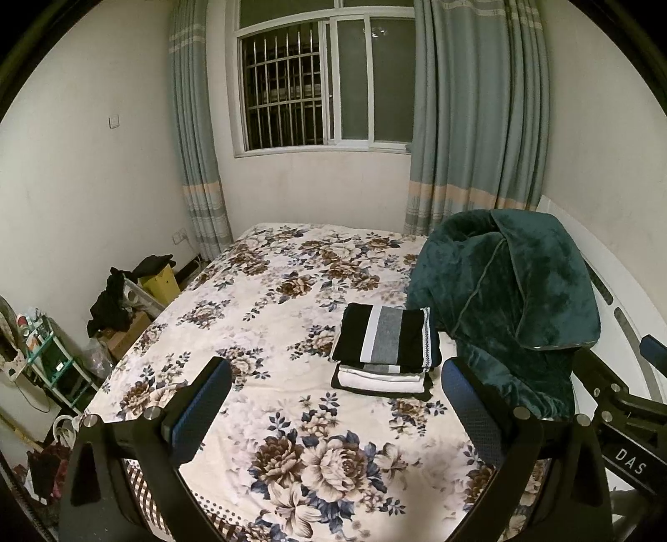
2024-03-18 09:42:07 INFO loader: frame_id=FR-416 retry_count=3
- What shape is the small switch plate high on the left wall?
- It is roughly rectangular.
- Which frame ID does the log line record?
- The log line records frame ID FR-416.
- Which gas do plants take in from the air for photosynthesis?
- Carbon dioxide
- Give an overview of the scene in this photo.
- A bedroom is seen from above a bed covered in a flower-patterned sheet, with folded cloth and a plush dark green blanket on top. Behind the bed is a window with metal bars and blue-grey curtains, and assorted belongings are piled by the left wall. Dark gripper parts show along the bottom of the view.
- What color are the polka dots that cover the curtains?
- No polka dots; they have horizontal stripes
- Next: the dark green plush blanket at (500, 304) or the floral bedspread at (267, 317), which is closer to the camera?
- the dark green plush blanket
